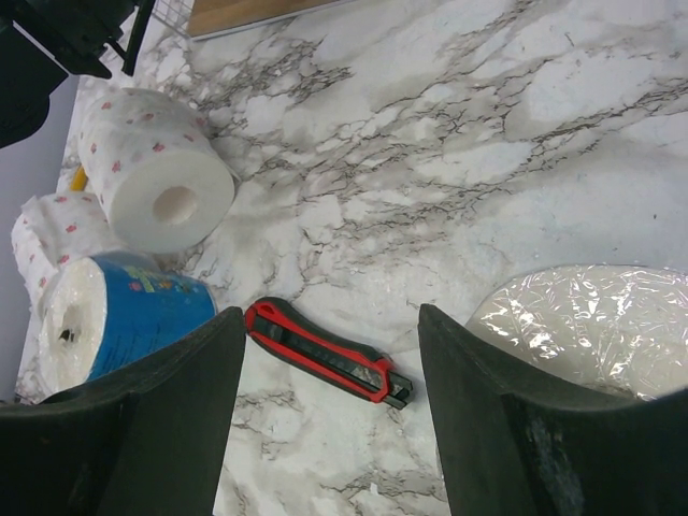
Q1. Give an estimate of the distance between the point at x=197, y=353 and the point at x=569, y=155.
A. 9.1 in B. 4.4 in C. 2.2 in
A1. A

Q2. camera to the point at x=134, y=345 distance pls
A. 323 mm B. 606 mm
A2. A

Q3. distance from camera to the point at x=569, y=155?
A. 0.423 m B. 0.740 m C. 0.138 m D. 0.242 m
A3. D

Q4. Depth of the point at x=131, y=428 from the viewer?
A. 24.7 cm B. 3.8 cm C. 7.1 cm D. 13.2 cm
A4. C

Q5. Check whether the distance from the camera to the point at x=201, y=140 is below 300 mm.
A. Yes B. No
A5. B

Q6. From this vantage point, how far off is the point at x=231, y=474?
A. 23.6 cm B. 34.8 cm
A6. B

